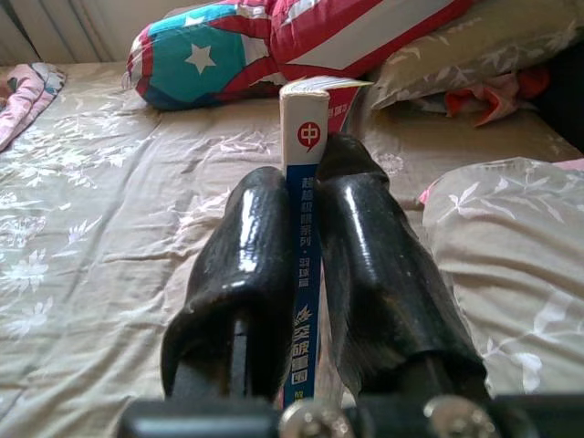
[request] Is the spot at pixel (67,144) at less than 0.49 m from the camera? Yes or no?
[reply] No.
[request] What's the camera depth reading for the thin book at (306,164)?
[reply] It's roughly 0.084 m from the lens.
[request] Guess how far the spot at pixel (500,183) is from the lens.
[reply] About 0.507 m from the camera.
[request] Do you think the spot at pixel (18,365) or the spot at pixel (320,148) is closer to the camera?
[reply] The spot at pixel (320,148) is the nearer one.
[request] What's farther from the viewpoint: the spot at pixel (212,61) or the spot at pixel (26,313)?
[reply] The spot at pixel (212,61), I'd say.
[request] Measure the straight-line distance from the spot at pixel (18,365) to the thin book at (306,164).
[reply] Straight line: 0.568 m.
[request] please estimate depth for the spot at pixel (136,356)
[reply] Around 0.474 m.
